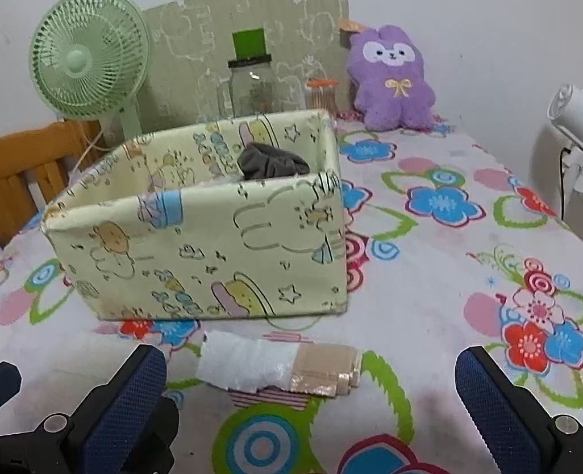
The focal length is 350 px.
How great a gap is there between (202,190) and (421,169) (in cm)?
30.7

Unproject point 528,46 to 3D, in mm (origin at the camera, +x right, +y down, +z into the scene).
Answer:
(510, -425, 552)

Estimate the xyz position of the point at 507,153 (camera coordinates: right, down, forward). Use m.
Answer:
(0.504, -0.201, 0.693)

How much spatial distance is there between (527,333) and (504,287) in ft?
0.15

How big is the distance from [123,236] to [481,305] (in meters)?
0.23

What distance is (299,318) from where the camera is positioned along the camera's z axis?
0.23m

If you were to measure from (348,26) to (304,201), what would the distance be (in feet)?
1.78

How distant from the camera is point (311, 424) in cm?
16.2

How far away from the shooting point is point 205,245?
0.631 ft

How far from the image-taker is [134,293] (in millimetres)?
218

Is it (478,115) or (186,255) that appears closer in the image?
(186,255)

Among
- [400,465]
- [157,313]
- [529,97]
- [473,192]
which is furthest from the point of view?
[529,97]

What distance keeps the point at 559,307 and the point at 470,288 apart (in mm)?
71

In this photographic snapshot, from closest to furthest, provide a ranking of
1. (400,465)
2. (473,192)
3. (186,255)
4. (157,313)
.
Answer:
(400,465), (186,255), (157,313), (473,192)

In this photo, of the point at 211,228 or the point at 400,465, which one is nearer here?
the point at 400,465

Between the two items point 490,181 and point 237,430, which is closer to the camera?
point 237,430

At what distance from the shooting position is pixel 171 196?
0.18 metres

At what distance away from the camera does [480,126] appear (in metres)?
0.67

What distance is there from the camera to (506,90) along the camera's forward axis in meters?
0.61

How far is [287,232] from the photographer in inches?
7.29

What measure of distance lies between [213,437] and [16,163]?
2.978ft

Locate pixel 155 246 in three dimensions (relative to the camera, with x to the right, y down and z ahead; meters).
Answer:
(-0.080, 0.005, 0.196)

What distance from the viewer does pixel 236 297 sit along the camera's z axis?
0.704 feet
